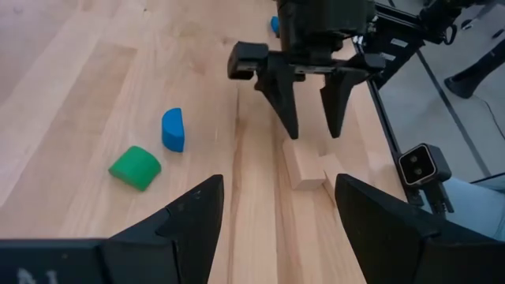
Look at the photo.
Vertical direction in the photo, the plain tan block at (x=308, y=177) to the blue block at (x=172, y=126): up.
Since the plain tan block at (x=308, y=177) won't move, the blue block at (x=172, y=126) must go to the right in the image to meet it.
